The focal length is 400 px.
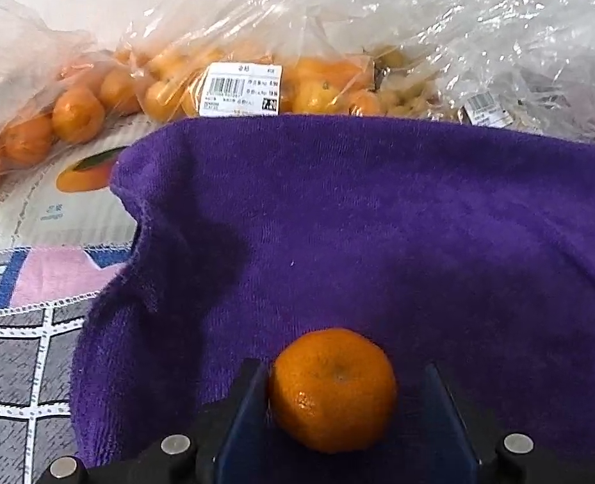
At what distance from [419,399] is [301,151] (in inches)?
5.08

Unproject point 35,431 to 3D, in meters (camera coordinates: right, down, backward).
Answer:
(-0.109, 0.072, -0.120)

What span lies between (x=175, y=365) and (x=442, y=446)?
0.312 feet

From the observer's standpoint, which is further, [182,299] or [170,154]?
[170,154]

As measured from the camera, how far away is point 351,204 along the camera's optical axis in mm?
199

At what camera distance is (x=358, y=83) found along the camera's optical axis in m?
0.24

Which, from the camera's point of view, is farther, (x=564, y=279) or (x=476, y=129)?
(x=476, y=129)

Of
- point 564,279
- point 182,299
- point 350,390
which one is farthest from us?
point 564,279

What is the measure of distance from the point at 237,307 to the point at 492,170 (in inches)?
6.35

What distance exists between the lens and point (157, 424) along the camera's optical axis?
0.11 metres

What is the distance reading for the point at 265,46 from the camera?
0.779 ft

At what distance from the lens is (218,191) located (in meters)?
0.19

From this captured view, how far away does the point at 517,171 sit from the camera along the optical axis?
207 mm

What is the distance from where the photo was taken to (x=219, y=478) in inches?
2.64

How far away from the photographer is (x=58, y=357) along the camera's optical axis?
0.462 feet

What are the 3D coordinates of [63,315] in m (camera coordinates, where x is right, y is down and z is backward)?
(-0.109, 0.031, -0.156)

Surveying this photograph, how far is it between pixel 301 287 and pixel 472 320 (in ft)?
0.25

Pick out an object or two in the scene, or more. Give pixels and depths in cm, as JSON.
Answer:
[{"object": "empty crumpled bag", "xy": [577, 34], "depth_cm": 17.9}, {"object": "tangerine", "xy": [333, 387], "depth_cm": 11.0}, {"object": "purple towel", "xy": [417, 220], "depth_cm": 19.5}]
